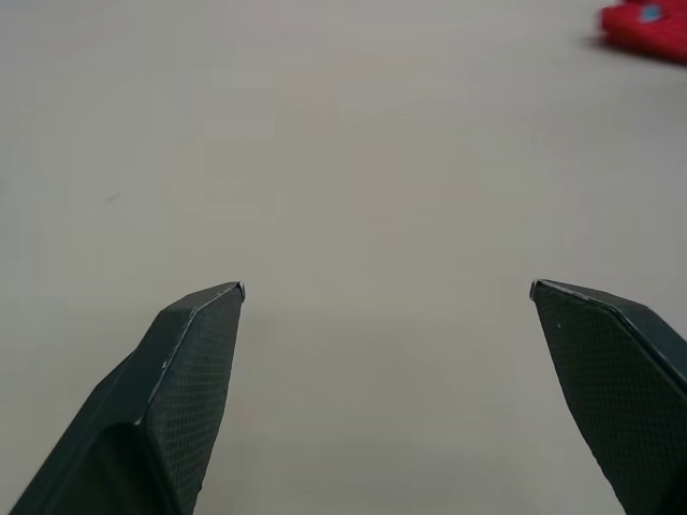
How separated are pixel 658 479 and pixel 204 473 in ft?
0.234

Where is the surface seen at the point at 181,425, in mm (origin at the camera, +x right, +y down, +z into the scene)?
(-25, 26, 64)

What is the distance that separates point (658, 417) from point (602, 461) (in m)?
0.017

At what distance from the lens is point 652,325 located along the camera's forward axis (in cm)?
6.8

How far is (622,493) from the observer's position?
0.222 feet

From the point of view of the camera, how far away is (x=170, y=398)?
0.062 m

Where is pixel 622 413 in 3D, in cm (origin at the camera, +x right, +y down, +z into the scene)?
(4.6, 2.6, 6.8)

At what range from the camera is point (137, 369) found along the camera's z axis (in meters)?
0.062

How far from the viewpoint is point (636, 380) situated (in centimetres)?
6.5

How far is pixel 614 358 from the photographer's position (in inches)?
2.78

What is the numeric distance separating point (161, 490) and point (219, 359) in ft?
0.084

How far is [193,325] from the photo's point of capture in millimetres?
72

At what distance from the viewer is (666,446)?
0.060 metres

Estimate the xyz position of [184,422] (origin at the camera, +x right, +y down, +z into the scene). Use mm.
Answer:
(-25, 26, 65)

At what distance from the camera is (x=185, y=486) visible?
6.4 centimetres
